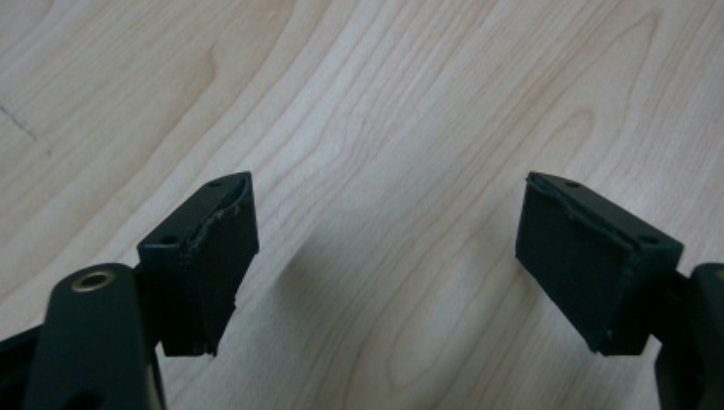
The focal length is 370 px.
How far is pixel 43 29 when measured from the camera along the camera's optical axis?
0.164 m

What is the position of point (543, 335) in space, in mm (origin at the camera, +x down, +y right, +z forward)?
(34, 48, 97)

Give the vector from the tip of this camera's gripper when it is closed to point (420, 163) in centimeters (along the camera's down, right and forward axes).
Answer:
(-0.9, 1.4, 1.1)

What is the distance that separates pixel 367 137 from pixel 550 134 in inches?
2.31

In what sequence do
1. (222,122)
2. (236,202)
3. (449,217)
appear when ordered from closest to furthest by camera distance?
(236,202) → (449,217) → (222,122)

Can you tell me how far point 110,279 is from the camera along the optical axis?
6.4 centimetres

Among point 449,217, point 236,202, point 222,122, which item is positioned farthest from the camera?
point 222,122

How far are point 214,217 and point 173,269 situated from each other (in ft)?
0.044

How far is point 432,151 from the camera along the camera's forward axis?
120 millimetres

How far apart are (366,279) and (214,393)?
0.052 metres

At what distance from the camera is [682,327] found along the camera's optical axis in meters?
0.062

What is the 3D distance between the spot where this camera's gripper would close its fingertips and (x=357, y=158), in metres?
0.019

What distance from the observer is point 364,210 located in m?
0.115

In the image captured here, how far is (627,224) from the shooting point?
0.224 feet

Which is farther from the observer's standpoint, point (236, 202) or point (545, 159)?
point (545, 159)

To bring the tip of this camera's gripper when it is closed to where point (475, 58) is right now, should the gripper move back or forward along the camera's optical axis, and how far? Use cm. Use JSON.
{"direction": "forward", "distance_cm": 2.4}

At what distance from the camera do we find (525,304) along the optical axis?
100 millimetres

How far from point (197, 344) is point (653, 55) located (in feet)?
0.524

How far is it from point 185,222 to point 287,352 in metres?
0.051

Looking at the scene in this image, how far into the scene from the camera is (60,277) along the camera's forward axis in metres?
0.119

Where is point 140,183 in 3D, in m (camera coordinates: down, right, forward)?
(-0.008, -0.077, 0.128)

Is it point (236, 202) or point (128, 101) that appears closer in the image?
point (236, 202)

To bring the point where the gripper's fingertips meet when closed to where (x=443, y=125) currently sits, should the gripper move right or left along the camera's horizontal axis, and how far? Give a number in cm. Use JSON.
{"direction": "right", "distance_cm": 2.2}

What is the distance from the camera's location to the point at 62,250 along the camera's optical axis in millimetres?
122

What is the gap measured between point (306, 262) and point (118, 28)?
0.452 feet

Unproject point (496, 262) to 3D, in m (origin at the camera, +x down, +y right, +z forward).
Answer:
(0.016, 0.038, 0.105)

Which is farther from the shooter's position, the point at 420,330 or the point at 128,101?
the point at 128,101
